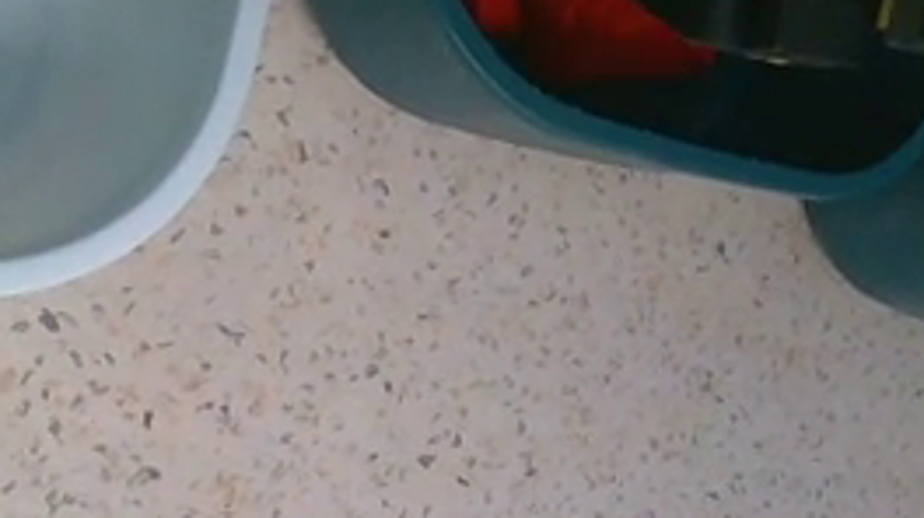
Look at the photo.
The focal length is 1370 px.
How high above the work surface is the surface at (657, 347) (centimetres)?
0.0 centimeters

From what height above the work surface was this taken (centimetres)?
27.1 centimeters

